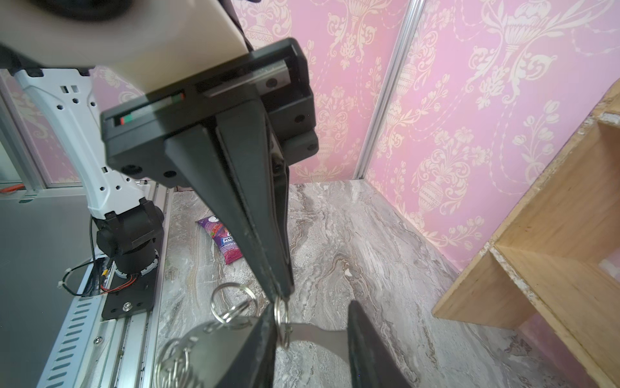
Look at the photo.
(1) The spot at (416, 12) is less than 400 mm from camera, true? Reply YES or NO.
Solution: NO
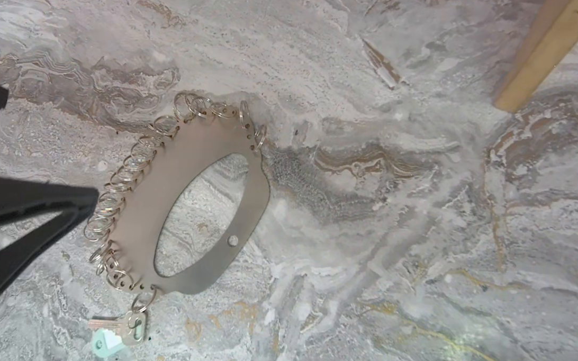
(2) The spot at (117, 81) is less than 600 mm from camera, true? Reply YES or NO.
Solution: YES
